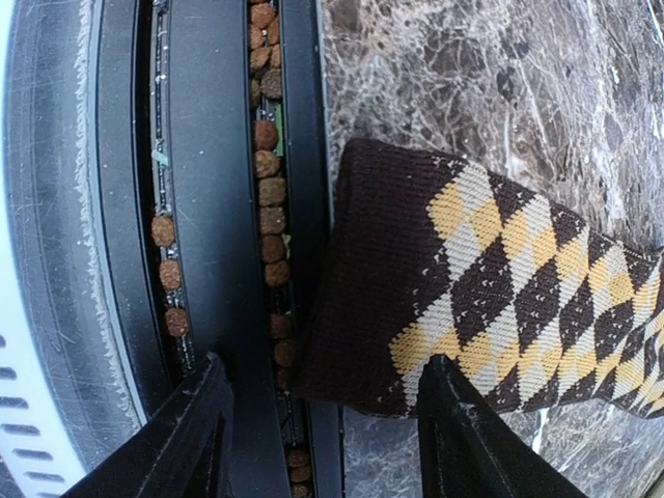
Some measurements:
Q: I need the approach-axis distance from the fingertips to the brown-and-black diamond-checkered sock. Tell me briefly.
A: 29 mm forward.
Q: How far must the arm move sideways so the gripper is aligned with the brown-and-black diamond-checkered sock? Tell me briefly.
A: Roughly 38 mm right for the brown-and-black diamond-checkered sock.
